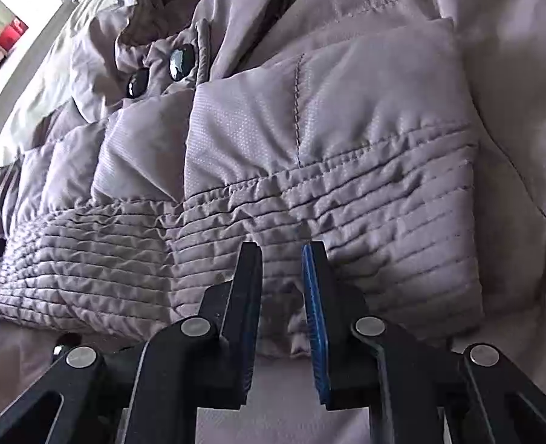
Question: From where this photo was taken, how far away is the jacket near 322,133?
Answer: 14.2 cm from the camera.

Question: Measured from the camera, is the surface at 3,118 farther than the surface at 331,349?
Answer: yes

Question: Is the surface at 115,228 located more distant from the camera compared to the surface at 67,365?
Answer: yes

Question: How do the surface at 256,87 and the surface at 429,371 compare, which is closer to the camera?
Answer: Should be the surface at 429,371.

Question: Please tell me the depth of the surface at 208,57 as seen from the camera.
Answer: Depth: 22.7 cm.

